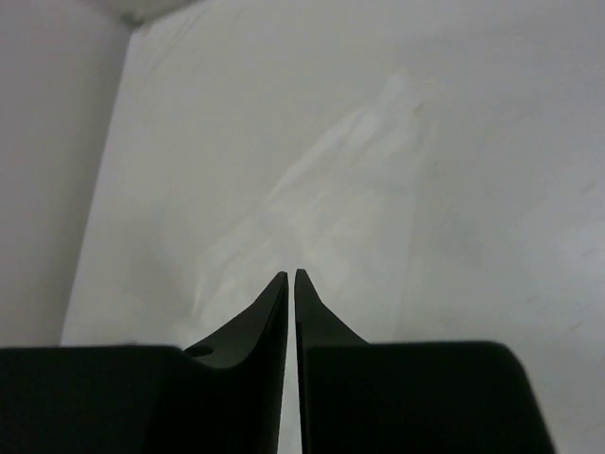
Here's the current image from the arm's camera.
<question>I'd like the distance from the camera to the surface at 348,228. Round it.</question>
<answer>13 inches</answer>
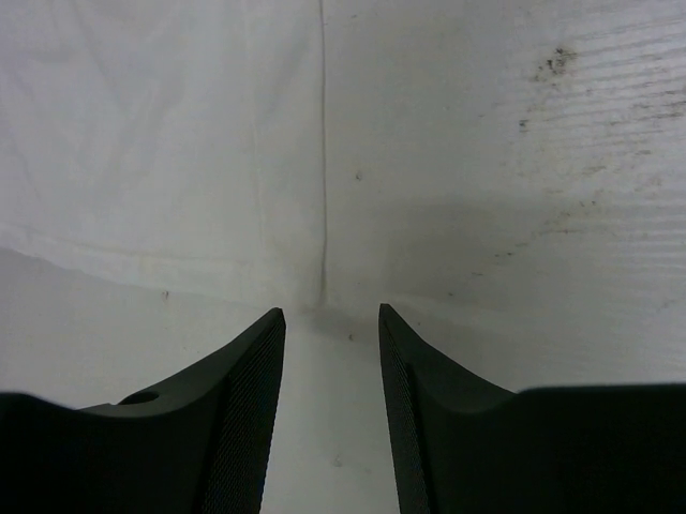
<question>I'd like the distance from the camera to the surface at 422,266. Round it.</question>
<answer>6 inches</answer>
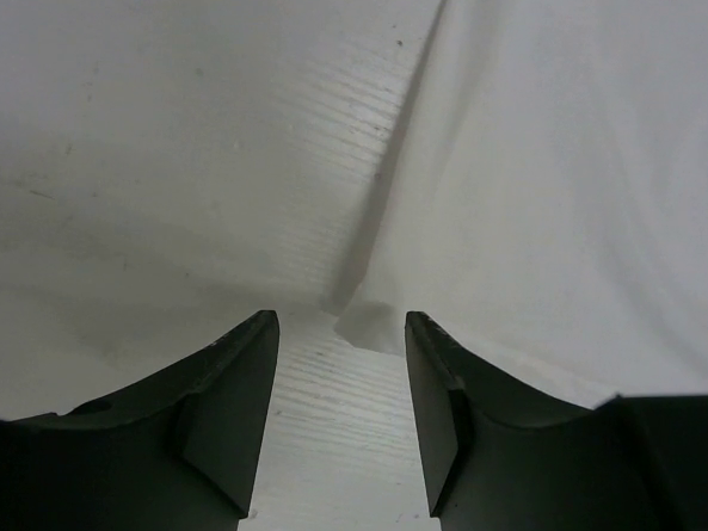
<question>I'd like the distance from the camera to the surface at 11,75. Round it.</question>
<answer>5 inches</answer>
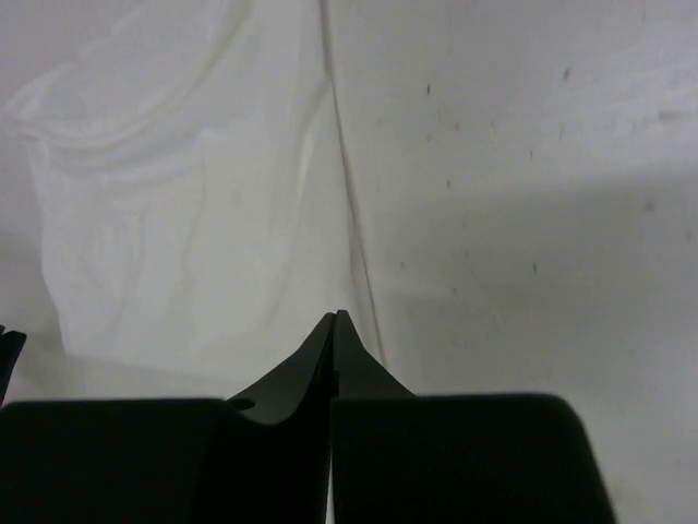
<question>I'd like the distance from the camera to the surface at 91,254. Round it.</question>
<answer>14 inches</answer>
